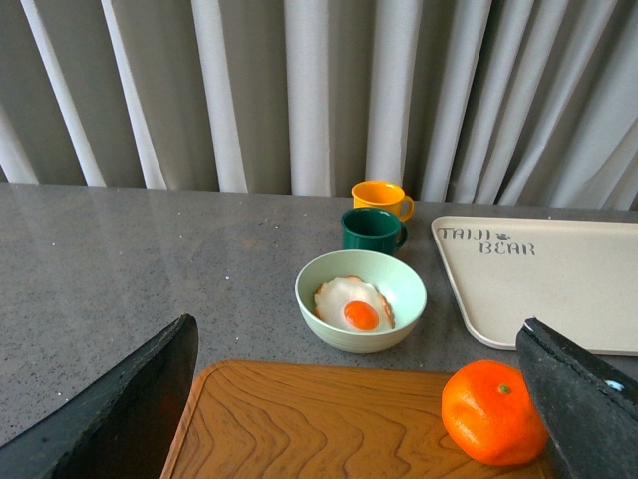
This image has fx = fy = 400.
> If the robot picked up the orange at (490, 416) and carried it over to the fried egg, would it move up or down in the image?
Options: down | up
up
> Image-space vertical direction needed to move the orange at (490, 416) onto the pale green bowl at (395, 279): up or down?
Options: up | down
up
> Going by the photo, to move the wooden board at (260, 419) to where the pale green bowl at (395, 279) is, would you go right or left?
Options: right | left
right
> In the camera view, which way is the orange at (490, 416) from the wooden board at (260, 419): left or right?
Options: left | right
right
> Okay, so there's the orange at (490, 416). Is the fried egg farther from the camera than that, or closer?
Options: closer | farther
farther
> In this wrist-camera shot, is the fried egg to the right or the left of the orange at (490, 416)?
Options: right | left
left
